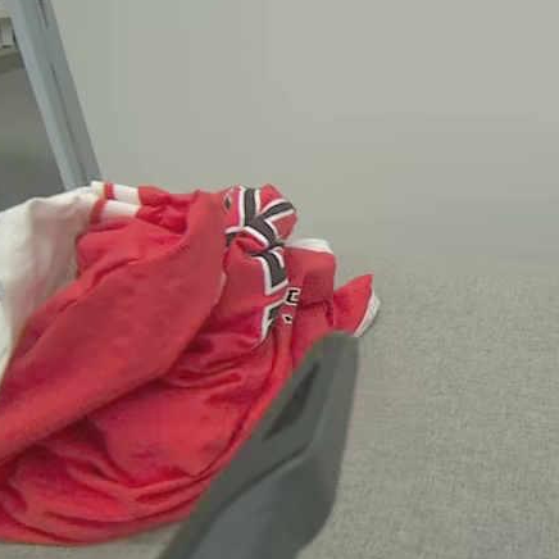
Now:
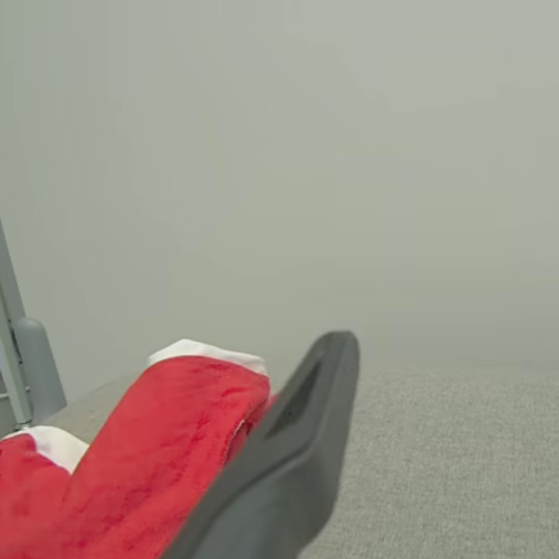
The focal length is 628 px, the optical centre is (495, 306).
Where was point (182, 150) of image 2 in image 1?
[254, 32]
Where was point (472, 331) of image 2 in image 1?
[546, 229]
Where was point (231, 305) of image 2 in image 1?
[304, 196]
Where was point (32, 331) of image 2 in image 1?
hidden
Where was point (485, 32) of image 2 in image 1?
out of view
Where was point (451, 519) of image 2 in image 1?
[535, 411]
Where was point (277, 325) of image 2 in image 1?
[349, 217]
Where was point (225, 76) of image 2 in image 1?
out of view
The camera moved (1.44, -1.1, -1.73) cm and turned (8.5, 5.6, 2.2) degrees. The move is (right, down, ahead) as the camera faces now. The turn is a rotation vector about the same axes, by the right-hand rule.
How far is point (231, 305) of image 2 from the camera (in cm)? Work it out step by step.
Match in image 1: (304, 196)
Lens distortion: small
With the camera's turn undone = (304, 196) rotated by (-8.5, -5.6, -2.2) degrees = (235, 297)
Shift in y = 297 - 305 = -8 px, too small to triangulate
Depth by eye ≈ 79.1 cm
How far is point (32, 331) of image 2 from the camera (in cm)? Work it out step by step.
Match in image 1: hidden, so can't triangulate
Depth by eye ≈ 83.2 cm
